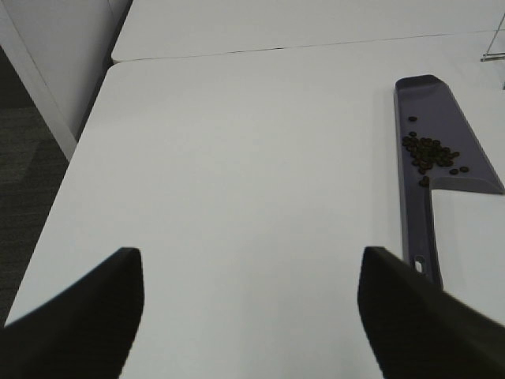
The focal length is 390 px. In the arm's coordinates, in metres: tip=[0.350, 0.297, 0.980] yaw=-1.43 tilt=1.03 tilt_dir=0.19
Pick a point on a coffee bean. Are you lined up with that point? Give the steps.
Coffee bean: at (430, 154)
Where the gripper would land if it went straight down: below the image
Gap right in the image: about 0.208 m
Gap up in the image: about 0.273 m
Image right, in the arm's axes = (cos(yaw), sin(yaw)) = (cos(-1.43), sin(-1.43)) = (0.140, -0.990)
Image up, in the arm's axes = (-sin(yaw), cos(yaw)) = (0.990, 0.140)
Move = gap right * image right + gap up * image up = 0.208 * (0.140, -0.990) + 0.273 * (0.990, 0.140) = (0.299, -0.168) m
New position = tip + move = (0.350, 0.297) + (0.299, -0.168) = (0.649, 0.129) m
Length of the move = sqrt(0.299^2 + (-0.168)^2) = 0.343 m
Lined up (within 0.02 m)? 0.343 >= 0.02, so no
